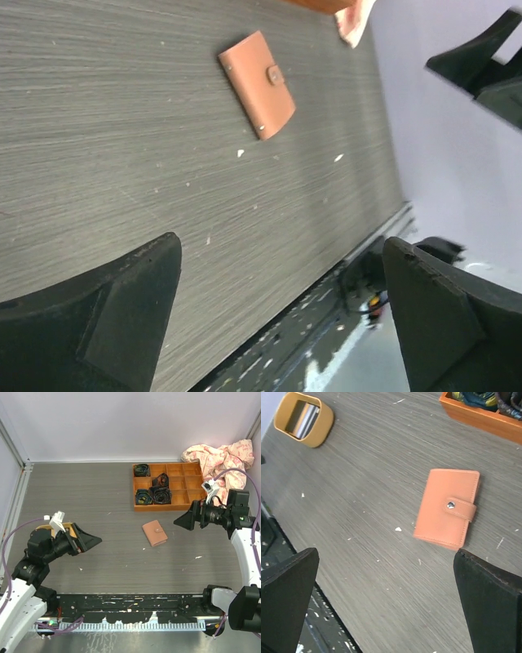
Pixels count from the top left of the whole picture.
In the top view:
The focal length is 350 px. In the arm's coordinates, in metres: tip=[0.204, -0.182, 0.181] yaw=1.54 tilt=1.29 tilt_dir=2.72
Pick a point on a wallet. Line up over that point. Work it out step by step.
Wallet: pixel (256, 84)
Going straight down, the gripper lands at: (89, 254)
Offset right in the picture: about 0.144 m
Offset up in the picture: about 0.194 m
Picture right, in the arm's axes = (cos(yaw), sin(yaw)) = (cos(1.54), sin(1.54)) = (0.031, 1.000)
Picture up, in the arm's axes = (-sin(yaw), cos(yaw)) = (-1.000, 0.031)
Move = offset right * picture right + offset up * picture up = 0.144 * (0.031, 1.000) + 0.194 * (-1.000, 0.031) = (-0.190, 0.150) m
Goal = tip + move = (0.204, -0.182) + (-0.190, 0.150) = (0.014, -0.032) m
Distance to move = sqrt((-0.190)^2 + 0.150^2) = 0.242 m
Lined up already (within 0.02 m)? 0.242 >= 0.02, so no
